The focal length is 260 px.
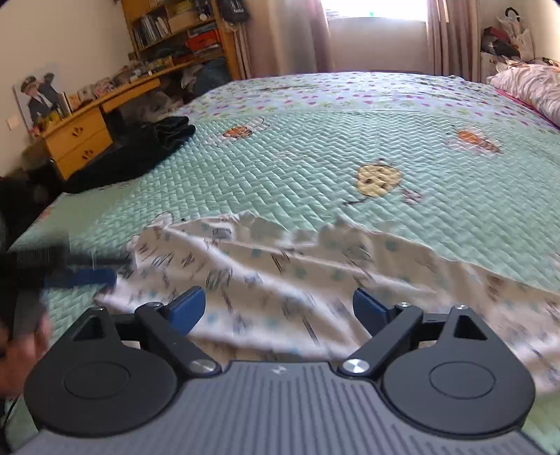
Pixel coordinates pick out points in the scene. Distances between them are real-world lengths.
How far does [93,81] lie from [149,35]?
0.654 m

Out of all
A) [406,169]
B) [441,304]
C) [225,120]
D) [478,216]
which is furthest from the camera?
[225,120]

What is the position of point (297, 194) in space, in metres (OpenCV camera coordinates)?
(0.023, -0.043, 0.340)

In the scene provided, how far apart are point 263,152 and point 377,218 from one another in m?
0.268

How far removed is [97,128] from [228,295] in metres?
1.554

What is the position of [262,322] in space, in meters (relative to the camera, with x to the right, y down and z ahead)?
(-0.014, 0.077, 0.201)

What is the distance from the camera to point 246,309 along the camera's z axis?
0.212 meters

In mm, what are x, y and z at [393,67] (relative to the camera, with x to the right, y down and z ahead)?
(941, -1311, 1715)

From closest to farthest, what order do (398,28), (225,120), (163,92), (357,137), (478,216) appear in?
(478,216)
(357,137)
(225,120)
(398,28)
(163,92)

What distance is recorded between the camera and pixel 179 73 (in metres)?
1.855

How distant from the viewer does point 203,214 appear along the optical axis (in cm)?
34.7

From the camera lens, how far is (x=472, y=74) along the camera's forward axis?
134.1 cm

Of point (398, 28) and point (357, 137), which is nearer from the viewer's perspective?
point (357, 137)

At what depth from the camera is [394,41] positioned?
158.2 centimetres

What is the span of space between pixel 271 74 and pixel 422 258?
213.4 centimetres

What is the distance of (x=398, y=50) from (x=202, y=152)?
202.8 centimetres

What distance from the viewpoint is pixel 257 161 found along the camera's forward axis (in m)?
0.441

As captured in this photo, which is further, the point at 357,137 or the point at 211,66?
the point at 211,66

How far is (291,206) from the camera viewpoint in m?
0.320

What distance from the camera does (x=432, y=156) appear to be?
358mm

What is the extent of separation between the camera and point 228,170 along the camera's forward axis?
1.430ft

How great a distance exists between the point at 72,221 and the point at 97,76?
1953 millimetres

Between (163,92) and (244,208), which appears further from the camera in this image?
(163,92)
